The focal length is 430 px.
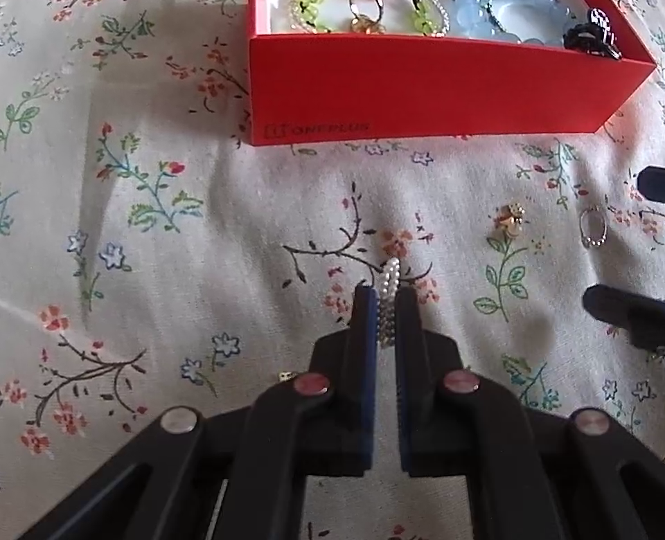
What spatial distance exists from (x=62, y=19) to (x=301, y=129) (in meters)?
0.152

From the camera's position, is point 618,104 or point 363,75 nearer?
point 363,75

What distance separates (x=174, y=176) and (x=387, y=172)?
8.1 centimetres

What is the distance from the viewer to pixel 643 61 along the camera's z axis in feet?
0.465

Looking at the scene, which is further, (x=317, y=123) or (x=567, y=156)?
(x=567, y=156)

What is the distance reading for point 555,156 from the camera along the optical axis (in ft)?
0.570

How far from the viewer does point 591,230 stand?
0.164m

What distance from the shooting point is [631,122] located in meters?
0.187

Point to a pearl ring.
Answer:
[390, 279]

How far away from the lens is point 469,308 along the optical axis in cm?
15.0

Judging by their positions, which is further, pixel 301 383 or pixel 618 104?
pixel 618 104

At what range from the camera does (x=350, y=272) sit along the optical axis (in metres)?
0.148

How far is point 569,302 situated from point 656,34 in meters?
0.268

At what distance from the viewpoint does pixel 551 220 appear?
0.163m

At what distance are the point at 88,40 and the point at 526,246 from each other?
8.76 inches

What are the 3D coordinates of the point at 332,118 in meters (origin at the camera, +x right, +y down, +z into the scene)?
(-0.001, -0.056, 0.150)

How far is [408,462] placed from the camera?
0.069 m

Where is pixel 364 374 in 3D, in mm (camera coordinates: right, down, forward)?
(6, 21, 82)
